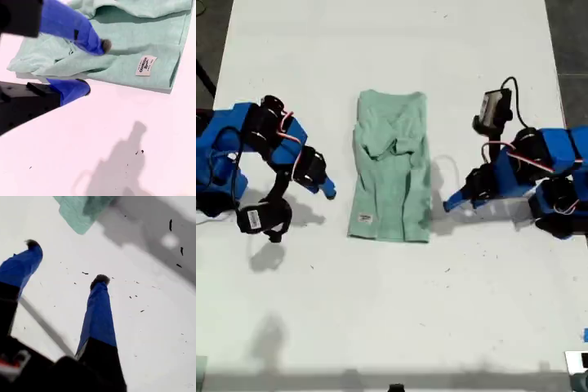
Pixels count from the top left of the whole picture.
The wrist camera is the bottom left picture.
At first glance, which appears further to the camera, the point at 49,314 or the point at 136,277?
the point at 49,314

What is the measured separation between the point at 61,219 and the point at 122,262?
96 mm

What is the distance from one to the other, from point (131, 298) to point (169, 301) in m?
0.049

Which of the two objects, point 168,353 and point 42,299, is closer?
point 168,353

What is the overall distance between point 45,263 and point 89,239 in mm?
100

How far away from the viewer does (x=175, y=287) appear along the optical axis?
223 millimetres

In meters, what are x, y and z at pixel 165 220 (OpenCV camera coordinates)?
(0.064, -0.070, 0.194)

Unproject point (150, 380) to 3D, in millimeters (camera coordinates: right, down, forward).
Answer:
(82, 136, 318)

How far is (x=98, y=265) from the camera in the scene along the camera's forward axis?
0.865 feet

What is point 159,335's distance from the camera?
10.47 inches

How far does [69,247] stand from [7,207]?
0.386 ft

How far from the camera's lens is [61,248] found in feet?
0.928

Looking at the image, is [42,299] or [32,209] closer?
[32,209]

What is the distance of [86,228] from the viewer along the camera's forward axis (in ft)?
0.797

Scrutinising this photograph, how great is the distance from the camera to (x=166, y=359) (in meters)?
0.278

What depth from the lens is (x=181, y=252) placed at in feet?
0.659

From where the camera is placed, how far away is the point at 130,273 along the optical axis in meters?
0.244
